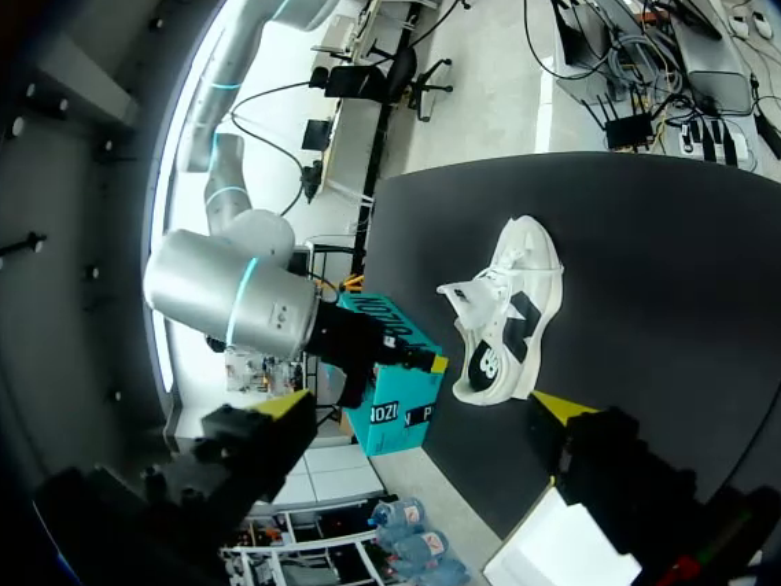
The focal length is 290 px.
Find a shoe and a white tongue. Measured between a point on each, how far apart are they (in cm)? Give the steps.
Shoe: at (505, 309), depth ≈ 37.0 cm
White tongue: at (474, 301), depth ≈ 35.1 cm
Difference across the image ≈ 4.9 cm
Depth difference = 37.0 − 35.1 = 1.9 cm
Distance = √(difference across the image² + depth difference²) = √(4.9² + 1.9²) = 5.3 cm
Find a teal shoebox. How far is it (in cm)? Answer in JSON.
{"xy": [391, 419], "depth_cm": 60.3}
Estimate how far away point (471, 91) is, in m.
1.731
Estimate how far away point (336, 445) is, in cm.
321.1
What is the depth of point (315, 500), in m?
2.246
